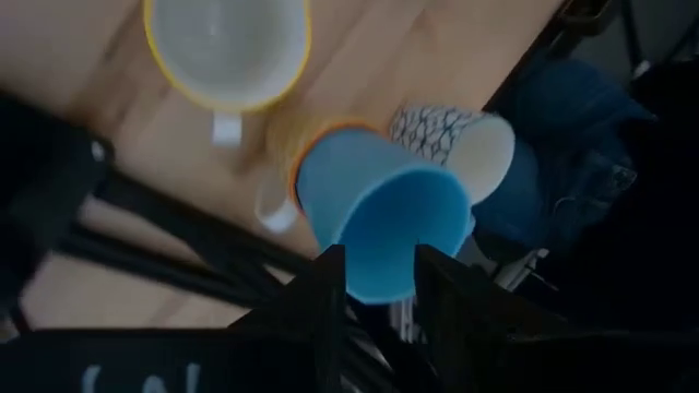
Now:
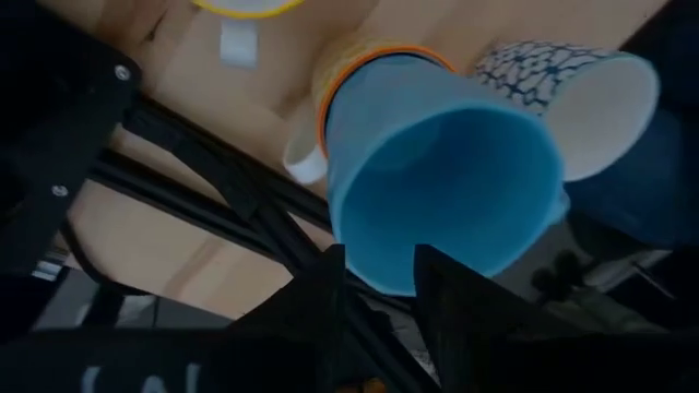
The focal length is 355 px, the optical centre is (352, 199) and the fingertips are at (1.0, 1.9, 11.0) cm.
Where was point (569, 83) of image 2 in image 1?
[460, 137]
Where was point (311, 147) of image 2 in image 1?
[281, 201]
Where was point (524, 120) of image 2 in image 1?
[444, 175]
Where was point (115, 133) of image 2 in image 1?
[83, 207]
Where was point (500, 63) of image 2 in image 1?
[410, 123]
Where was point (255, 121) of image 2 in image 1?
[219, 183]
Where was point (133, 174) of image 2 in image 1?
[100, 242]
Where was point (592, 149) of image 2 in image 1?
[481, 180]
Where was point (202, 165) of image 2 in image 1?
[176, 227]
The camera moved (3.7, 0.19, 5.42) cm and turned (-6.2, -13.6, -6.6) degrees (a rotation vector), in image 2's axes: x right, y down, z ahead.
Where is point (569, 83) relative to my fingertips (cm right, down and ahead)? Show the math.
In image 1: (460, 137)
Lens distortion: small, but the point shifts too little to triangulate reliably
Depth by eye ≈ 21.7 cm
Right of the camera ≈ 13.5 cm
Down from the camera ≈ -7.2 cm
From the fingertips = (right, down, depth) − fingertips = (13.5, -7.2, 21.7) − (1.0, 1.9, 11.0) = (12.5, -9.1, 10.7) cm
Would the fingertips close on that exact spot? no
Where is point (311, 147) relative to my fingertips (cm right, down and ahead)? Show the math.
In image 1: (281, 201)
Lens distortion: small
With the camera's turn undone = (281, 201) rotated by (6.2, 13.6, 6.6) degrees = (368, 159)
Disparity in x = 368 − 311 = 57 px
Pixels from centre = 368 − 352 = 16 px
Depth = (focal length × move right − pixels from centre × move ahead) / disparity = (355 × 3.7 − 16 × 5.42) / 57 = (1313.5 − 86.72) / 57 = 1226.78 / 57 = 21.5 cm
Right of the camera = (x − centre x) × depth / focal length = (311 − 352) × 21.5 / 355 = -2.5 cm
Down from the camera = (y − centre y) × depth / focal length = (147 − 199) × 21.5 / 355 = -3.1 cm
From the fingertips = (right, down, depth) − fingertips = (-2.5, -3.1, 21.5) − (1.0, 1.9, 11.0) = (-3.5, -5.0, 10.5) cm
Would the fingertips close on that exact spot? no
